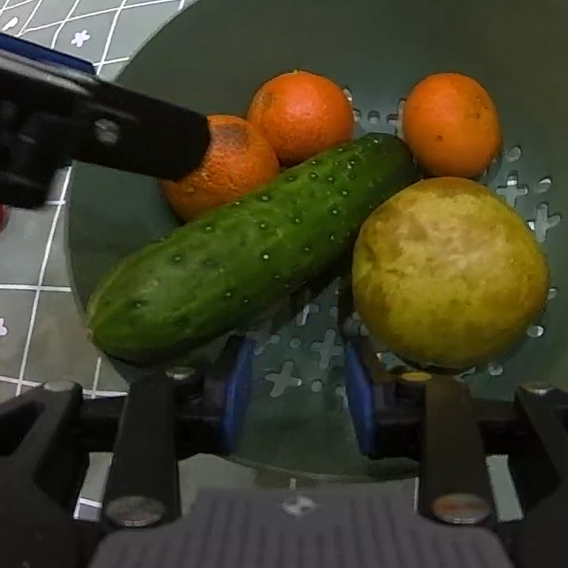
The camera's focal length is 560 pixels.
Would the cucumber get closer to the centre if the camera's view shifted right?
no
If the two vertical halves of the frame changed places, would the cucumber be found to the left of the centre line?
no
